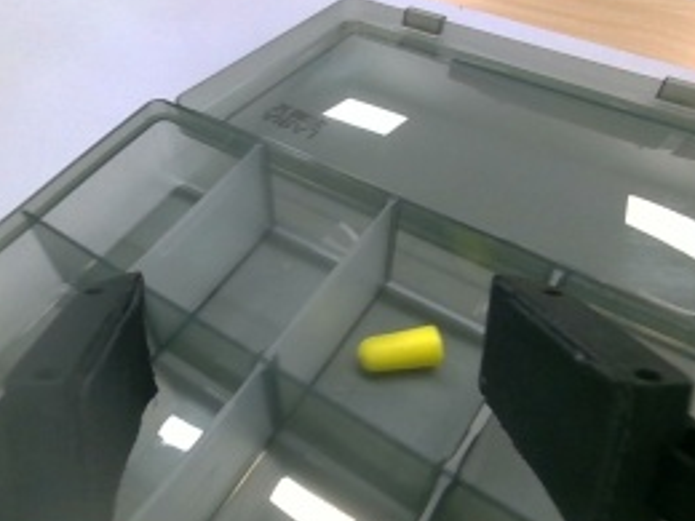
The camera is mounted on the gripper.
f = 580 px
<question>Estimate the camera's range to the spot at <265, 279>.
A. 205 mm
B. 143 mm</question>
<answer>A.</answer>
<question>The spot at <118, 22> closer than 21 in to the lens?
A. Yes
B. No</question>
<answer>A.</answer>
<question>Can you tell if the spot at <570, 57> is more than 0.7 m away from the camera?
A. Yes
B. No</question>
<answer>B.</answer>
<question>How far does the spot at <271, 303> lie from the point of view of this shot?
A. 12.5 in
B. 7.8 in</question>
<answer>B.</answer>
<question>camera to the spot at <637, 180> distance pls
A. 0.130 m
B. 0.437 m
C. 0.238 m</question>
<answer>C.</answer>
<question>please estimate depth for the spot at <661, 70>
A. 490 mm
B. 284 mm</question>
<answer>B.</answer>
